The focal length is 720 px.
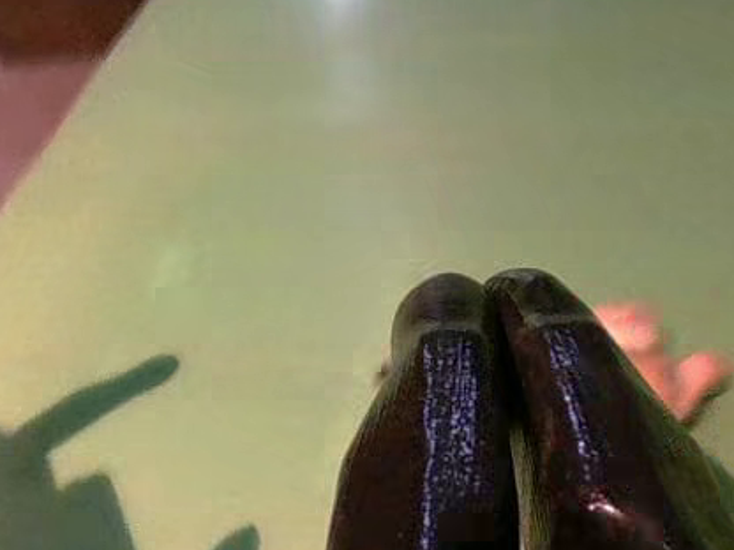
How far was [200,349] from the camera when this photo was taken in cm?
25.5

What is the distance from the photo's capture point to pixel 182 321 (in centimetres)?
26.6

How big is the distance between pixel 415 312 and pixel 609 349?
0.025 meters

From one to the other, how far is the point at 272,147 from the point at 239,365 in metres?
0.108

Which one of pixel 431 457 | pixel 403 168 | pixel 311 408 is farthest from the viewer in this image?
pixel 403 168

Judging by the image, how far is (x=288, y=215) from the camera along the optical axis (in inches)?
11.11

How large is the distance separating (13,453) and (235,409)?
80 mm

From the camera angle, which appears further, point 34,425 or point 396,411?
point 34,425

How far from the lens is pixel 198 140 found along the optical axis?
0.329m

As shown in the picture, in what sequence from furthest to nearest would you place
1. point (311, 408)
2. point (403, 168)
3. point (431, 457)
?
point (403, 168), point (311, 408), point (431, 457)

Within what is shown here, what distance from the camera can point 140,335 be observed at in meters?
0.267

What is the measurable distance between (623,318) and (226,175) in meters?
0.181

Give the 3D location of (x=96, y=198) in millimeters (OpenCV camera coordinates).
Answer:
(-118, -34, 324)

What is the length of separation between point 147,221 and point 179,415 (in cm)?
9.8

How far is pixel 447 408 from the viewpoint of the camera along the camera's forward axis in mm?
68

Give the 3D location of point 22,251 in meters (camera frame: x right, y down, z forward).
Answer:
(-0.145, -0.010, 0.317)

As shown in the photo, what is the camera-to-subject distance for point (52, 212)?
32.7 centimetres

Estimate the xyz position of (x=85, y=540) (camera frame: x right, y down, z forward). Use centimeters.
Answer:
(-8.4, 8.0, 22.5)

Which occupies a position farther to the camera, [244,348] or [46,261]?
[46,261]

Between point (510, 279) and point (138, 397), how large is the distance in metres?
0.188

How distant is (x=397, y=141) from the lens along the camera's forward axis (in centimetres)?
29.0

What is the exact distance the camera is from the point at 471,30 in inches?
12.71
